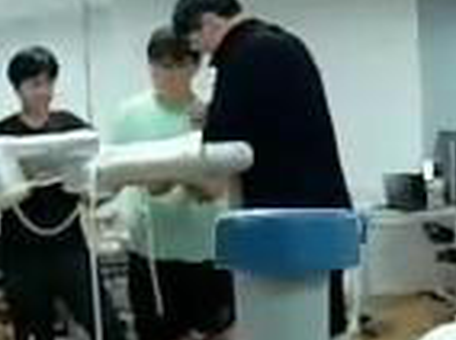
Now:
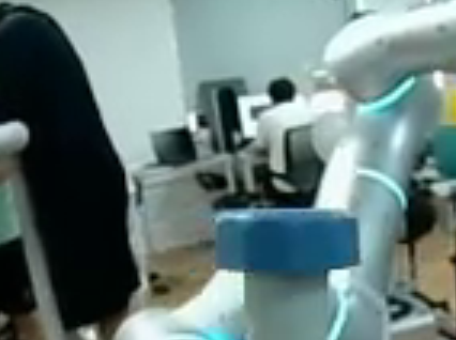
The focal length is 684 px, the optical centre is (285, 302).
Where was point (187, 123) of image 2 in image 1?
[422, 170]
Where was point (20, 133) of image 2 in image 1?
[244, 153]
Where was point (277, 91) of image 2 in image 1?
out of view
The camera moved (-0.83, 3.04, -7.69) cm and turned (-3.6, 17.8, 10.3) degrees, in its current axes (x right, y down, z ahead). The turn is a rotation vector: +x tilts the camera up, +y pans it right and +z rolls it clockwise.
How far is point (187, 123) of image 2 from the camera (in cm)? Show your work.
Same point in image 1: (422, 170)
Lens distortion: too large to triangulate
Depth ≈ 540.7 cm
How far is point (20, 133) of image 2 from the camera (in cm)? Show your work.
Same point in image 1: (244, 153)
Lens distortion: too large to triangulate
Depth ≈ 183.9 cm
